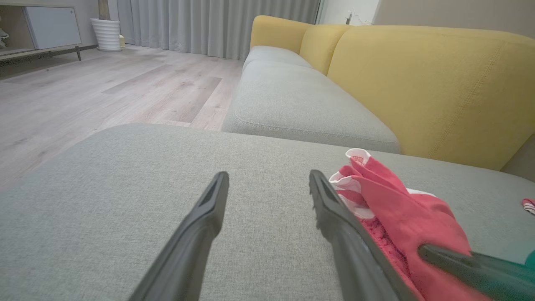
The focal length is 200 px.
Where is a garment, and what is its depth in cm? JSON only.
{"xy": [406, 218], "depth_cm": 15.8}
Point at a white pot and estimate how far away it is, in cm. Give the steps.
Position in the image: (106, 28)
Endpoints: (96, 35), (119, 33)
Span in the image = √((119 − 96)² + (35 − 33)²) = 23 px
Real span ≈ 28.0 cm
Distance = focal length × real span / span in the image = 200 × 28.0 / 23 = 243.5 cm
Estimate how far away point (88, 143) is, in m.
0.332
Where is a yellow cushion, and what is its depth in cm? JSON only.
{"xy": [443, 80], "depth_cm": 56.4}
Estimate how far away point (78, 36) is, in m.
1.945
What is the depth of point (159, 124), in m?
0.435
